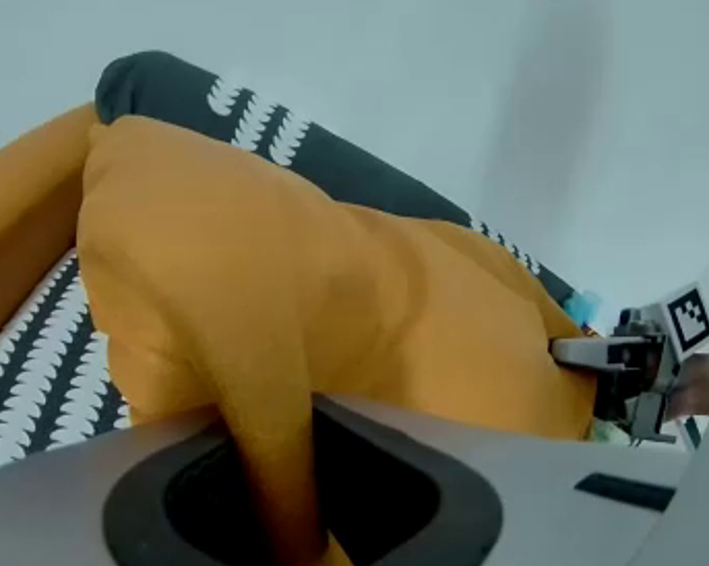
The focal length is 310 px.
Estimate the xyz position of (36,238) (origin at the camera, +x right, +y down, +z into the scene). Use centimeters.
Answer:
(-38.7, -4.5, 25.8)

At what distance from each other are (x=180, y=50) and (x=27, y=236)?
39.0 cm

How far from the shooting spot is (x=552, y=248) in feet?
2.738

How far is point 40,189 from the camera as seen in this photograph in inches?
9.63

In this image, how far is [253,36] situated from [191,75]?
0.405 feet

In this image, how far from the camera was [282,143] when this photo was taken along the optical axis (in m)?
0.482

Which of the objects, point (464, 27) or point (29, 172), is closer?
point (29, 172)

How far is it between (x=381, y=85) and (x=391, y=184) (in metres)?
0.187

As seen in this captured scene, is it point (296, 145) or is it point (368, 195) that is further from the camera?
point (368, 195)

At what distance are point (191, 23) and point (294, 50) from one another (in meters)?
0.182

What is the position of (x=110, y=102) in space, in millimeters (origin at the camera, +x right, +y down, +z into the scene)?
(-377, -286, 345)

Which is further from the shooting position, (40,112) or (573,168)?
(573,168)

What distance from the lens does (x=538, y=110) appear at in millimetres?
564

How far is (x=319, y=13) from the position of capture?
1.284 feet

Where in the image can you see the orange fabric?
[284,397]

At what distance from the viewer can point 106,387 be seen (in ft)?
0.952

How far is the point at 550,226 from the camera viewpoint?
78.0 cm

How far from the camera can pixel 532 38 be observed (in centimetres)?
45.9
